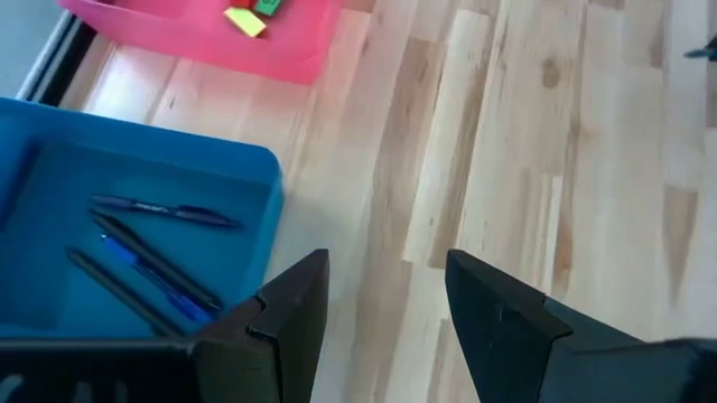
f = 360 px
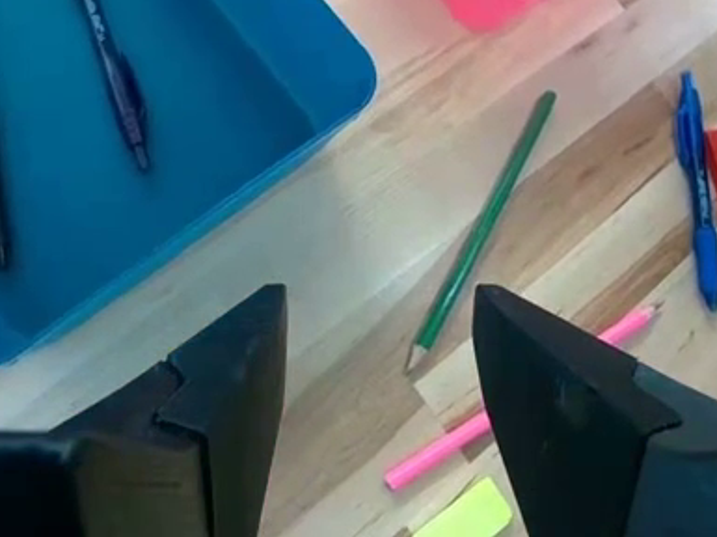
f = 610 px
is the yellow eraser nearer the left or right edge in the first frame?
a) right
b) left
b) left
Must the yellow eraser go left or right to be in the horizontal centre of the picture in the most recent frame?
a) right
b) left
b) left
